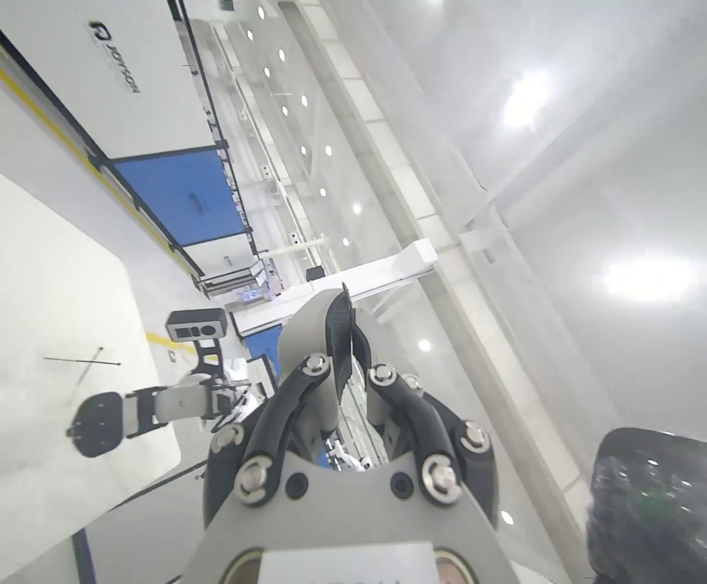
Of point column 350, row 159 and point column 307, row 260, the more distant from the viewpoint is point column 307, row 260.
From the lens, point column 274, row 35 is about 4.52 m away.
In camera coordinates, point column 209, row 222 has a depth of 3.00 m.
Between point column 114, row 186 and point column 525, row 539, the greater distance from the camera belongs to point column 525, row 539.
From where the picture was taken, point column 549, row 428 is about 2.54 m away.
